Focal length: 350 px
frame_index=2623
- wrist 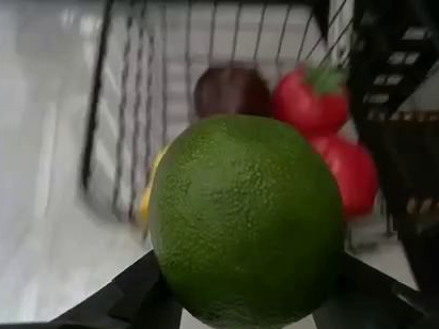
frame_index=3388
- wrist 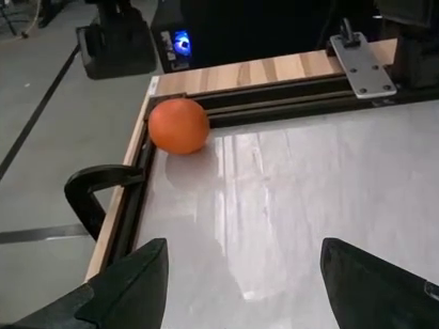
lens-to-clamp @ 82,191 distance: 0.420 meters
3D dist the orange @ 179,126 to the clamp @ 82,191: 0.141 meters
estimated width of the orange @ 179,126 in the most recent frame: 0.078 meters
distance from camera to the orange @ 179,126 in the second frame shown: 0.424 meters
